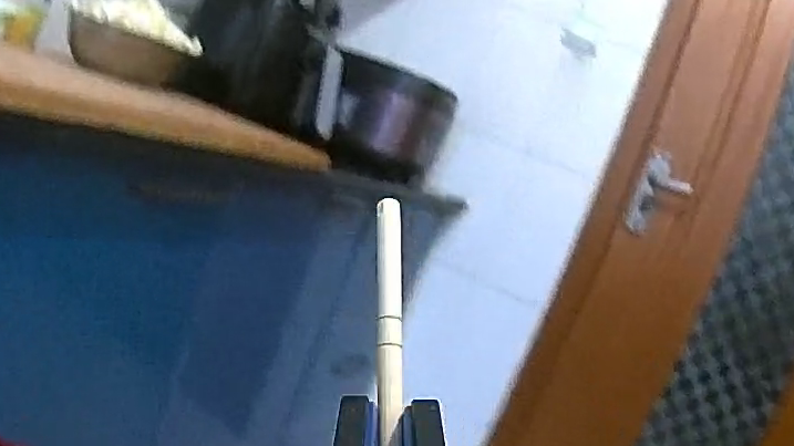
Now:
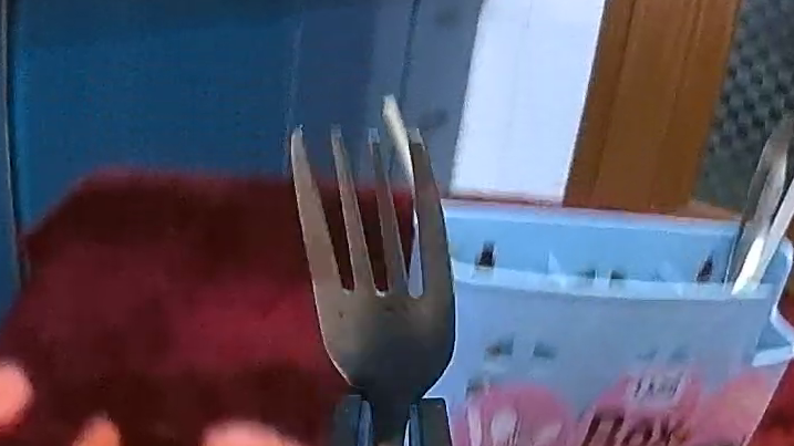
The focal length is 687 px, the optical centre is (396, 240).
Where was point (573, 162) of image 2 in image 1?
[490, 436]
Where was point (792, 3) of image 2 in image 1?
[760, 302]
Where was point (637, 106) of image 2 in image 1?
[572, 388]
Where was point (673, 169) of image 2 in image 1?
out of view
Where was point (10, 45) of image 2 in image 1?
out of view
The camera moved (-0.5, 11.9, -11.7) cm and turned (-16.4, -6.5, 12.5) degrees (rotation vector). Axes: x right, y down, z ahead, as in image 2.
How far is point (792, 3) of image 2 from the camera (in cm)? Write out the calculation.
In image 1: (760, 302)
Lens distortion: too large to triangulate
Depth ≈ 126.3 cm
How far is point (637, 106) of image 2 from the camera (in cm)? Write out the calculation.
In image 1: (572, 388)
Lens distortion: too large to triangulate
Depth ≈ 149.9 cm
